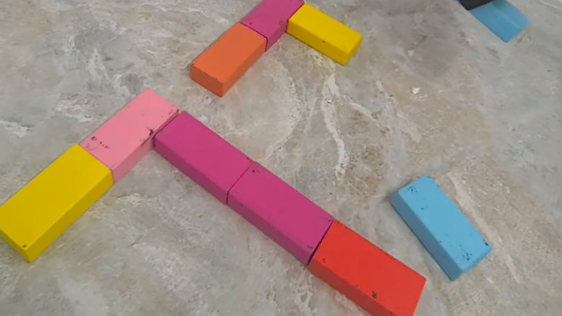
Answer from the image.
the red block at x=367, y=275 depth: 27cm
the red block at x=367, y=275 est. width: 3cm
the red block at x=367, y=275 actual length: 6cm
